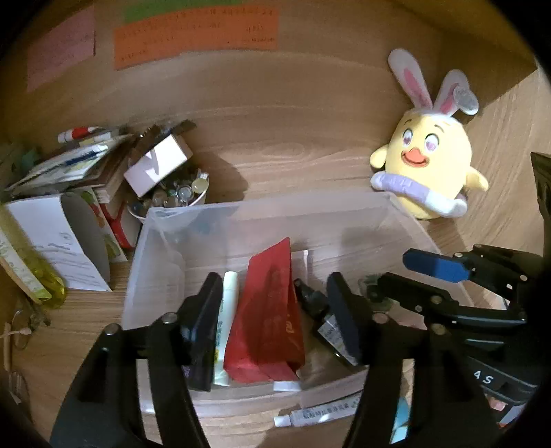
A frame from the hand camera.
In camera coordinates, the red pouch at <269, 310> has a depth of 0.148 m.
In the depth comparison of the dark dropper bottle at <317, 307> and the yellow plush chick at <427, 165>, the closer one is the dark dropper bottle.
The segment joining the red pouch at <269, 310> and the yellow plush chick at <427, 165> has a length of 0.271 m.
